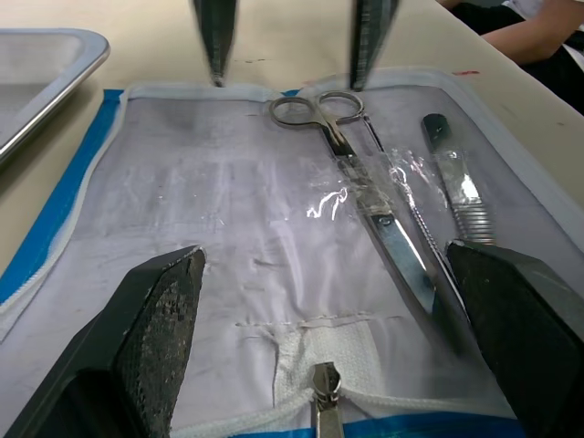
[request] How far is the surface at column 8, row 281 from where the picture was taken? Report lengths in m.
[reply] 0.102 m
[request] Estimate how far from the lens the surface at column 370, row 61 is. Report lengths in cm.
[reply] 12.2 cm
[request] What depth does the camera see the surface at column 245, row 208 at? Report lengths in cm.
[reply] 12.1 cm
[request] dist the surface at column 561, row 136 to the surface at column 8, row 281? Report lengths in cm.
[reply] 20.8 cm
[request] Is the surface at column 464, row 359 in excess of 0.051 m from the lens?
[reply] Yes
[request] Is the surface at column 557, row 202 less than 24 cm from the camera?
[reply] Yes
